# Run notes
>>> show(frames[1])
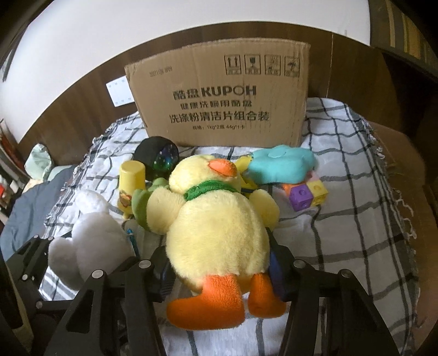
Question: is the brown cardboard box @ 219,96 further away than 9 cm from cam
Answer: yes

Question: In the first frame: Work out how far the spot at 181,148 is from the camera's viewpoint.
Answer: 25.2 cm.

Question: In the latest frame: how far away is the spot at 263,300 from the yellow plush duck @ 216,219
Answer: 4.9 cm

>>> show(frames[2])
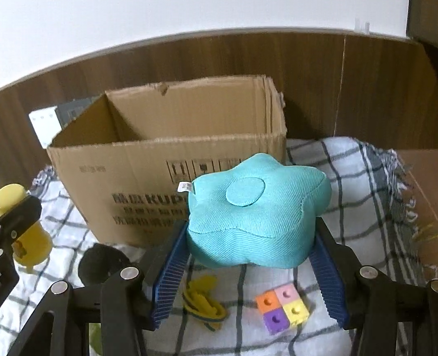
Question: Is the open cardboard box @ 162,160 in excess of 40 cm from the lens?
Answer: no

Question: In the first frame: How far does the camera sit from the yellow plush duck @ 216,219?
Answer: Looks like 8.3 cm.

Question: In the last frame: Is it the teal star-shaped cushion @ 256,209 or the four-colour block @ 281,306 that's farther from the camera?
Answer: My answer is the four-colour block.

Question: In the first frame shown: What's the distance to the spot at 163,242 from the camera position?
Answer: It's about 16.6 cm away.

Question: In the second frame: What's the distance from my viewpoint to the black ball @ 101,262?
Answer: Looks like 22.7 cm.

